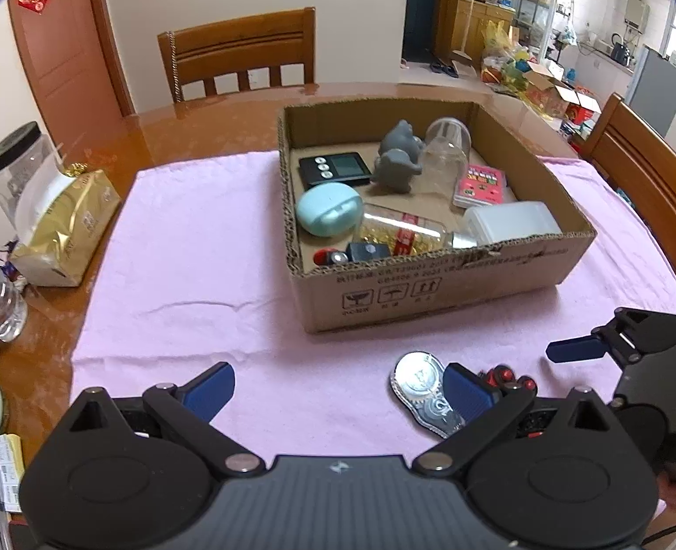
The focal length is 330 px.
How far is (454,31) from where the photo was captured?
2.69 meters

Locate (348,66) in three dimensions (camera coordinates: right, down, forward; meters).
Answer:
(0.066, -1.337, 1.796)

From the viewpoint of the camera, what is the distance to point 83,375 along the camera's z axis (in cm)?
21.2

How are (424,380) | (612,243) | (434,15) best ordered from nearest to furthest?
(424,380)
(612,243)
(434,15)

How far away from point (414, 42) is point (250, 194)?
403.7 cm

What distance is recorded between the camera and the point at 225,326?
9.76 inches

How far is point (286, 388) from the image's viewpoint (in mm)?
220

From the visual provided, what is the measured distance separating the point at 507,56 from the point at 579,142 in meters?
2.10

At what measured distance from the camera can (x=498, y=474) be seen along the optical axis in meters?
0.05

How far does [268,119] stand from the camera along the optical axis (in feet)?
1.49

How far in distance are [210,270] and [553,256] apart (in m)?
0.29

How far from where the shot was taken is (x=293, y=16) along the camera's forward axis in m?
0.60

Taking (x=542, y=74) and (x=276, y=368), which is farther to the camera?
(x=542, y=74)

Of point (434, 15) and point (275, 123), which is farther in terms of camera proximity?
point (434, 15)

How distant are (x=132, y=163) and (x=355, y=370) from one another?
17.06 inches

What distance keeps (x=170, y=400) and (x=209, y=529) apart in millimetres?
52

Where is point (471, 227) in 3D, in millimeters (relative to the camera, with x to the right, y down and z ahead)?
(111, -40, 256)

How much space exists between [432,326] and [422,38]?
13.721 ft

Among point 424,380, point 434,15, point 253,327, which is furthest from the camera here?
point 434,15

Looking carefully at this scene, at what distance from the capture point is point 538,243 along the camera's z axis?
0.20 m

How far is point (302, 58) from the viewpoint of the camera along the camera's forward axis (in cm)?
68.8

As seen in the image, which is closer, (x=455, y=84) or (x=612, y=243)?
(x=612, y=243)

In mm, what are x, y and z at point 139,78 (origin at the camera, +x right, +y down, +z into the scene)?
(-1287, -1296, 1556)
